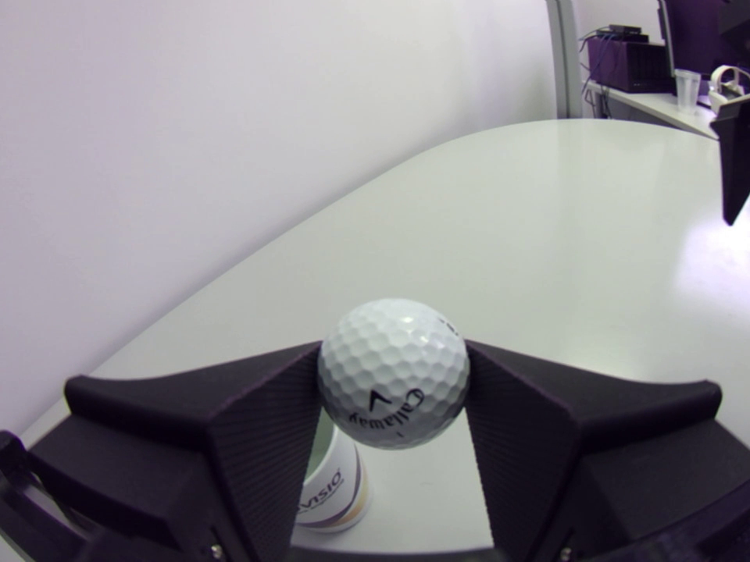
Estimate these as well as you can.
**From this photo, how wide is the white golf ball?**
About 5 cm

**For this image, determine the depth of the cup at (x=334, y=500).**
About 15 cm

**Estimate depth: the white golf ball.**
About 10 cm

